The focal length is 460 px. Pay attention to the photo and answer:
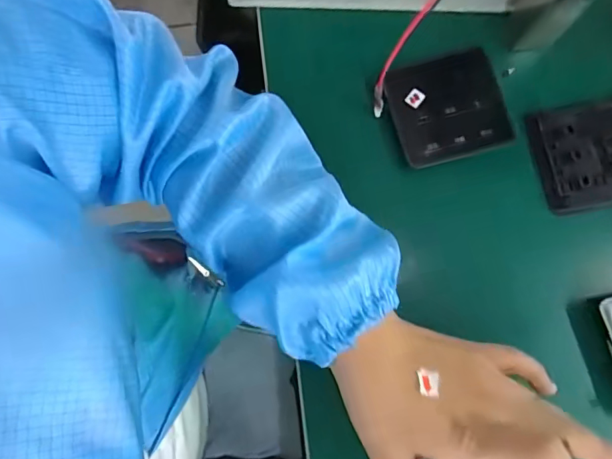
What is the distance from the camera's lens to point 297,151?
0.296 metres

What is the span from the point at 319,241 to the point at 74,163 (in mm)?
143

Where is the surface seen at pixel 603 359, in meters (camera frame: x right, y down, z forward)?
(0.210, 0.092, 0.340)

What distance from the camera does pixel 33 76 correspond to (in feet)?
0.696

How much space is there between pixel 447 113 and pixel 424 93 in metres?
0.023

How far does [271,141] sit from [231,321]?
21.6cm

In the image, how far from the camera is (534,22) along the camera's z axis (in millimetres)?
354

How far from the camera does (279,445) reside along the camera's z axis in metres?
0.470

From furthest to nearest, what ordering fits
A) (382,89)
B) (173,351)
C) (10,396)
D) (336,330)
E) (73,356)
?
(173,351), (382,89), (336,330), (73,356), (10,396)

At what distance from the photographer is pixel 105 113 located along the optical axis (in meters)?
0.246

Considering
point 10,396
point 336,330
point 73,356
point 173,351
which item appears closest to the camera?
point 10,396

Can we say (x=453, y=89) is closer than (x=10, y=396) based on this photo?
No

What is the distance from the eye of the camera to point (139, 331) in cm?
36.8

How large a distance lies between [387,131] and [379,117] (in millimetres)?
12

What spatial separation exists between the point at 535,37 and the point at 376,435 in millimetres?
314

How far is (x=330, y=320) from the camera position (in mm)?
256

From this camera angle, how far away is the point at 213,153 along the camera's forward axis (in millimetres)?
267

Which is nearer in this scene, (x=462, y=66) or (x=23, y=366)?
(x=23, y=366)

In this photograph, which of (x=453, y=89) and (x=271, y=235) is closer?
(x=271, y=235)

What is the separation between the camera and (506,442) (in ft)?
0.759

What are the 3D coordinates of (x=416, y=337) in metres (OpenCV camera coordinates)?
(0.066, 0.065, 0.281)

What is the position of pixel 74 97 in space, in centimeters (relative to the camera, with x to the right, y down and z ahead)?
(-12.1, -6.9, 23.0)

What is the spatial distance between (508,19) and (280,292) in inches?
11.69
